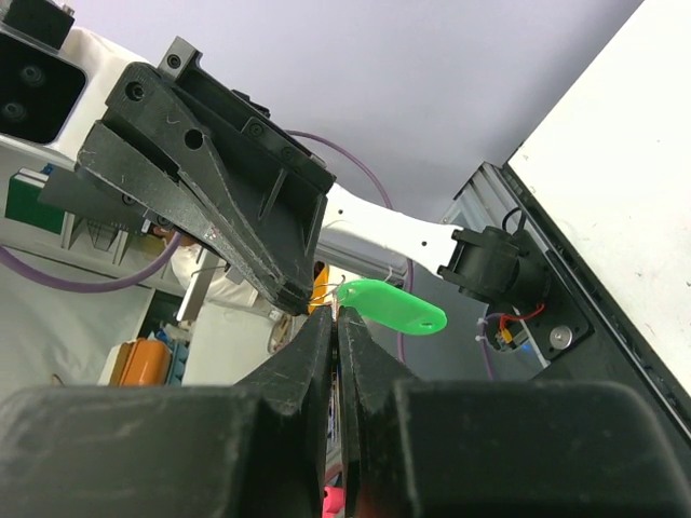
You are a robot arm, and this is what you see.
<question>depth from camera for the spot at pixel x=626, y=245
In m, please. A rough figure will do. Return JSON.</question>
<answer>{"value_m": 0.48}</answer>
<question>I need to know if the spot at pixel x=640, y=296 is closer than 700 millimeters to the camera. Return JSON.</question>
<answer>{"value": true}</answer>
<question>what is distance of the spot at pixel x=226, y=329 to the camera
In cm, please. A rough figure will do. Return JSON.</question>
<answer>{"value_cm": 288}</answer>
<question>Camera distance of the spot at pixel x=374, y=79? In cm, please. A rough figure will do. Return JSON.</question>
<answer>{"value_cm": 66}</answer>
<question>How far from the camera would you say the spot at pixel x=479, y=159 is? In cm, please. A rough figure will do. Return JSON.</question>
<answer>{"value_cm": 77}</answer>
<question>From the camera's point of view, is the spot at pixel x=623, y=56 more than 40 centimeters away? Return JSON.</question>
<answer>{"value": true}</answer>
